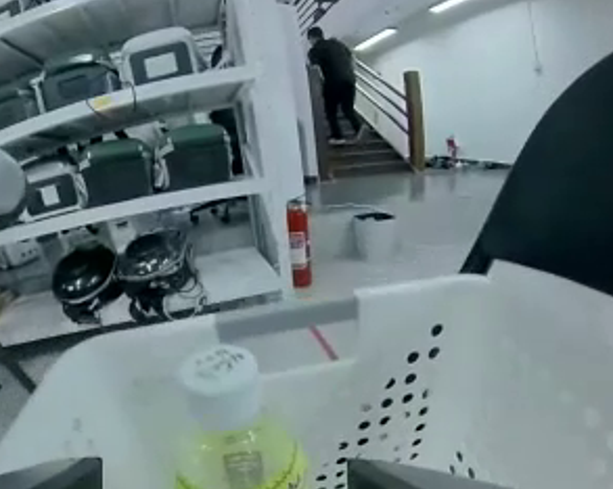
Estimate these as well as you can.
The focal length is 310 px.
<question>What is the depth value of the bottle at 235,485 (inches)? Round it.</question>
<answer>4 inches</answer>
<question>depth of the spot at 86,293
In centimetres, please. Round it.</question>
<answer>114 centimetres</answer>
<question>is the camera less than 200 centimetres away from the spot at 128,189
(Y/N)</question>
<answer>Y</answer>
